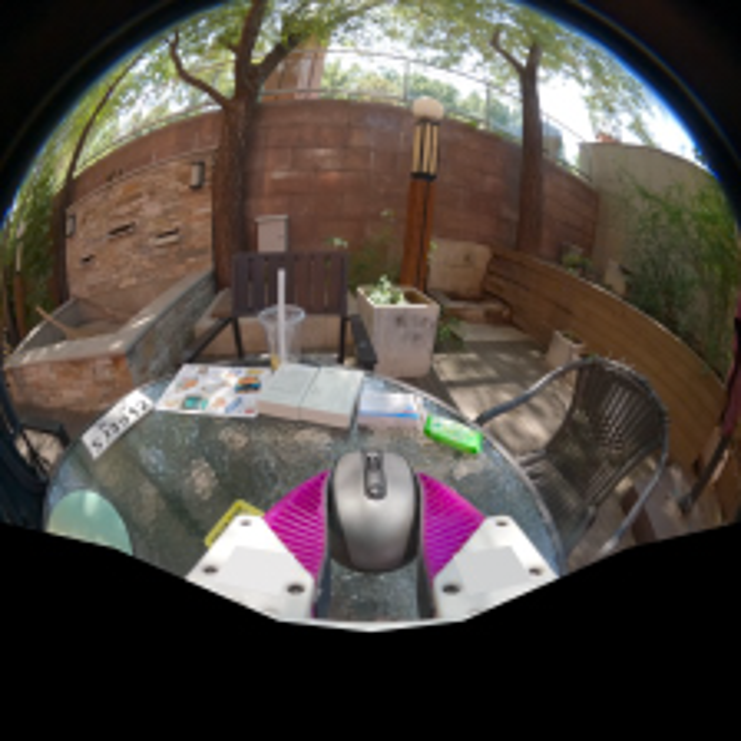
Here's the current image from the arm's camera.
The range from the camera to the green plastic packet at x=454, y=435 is 412 millimetres.
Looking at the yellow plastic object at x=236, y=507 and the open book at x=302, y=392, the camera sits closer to the yellow plastic object.
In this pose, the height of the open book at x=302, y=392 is 27 millimetres.
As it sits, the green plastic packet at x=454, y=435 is 16 millimetres tall.
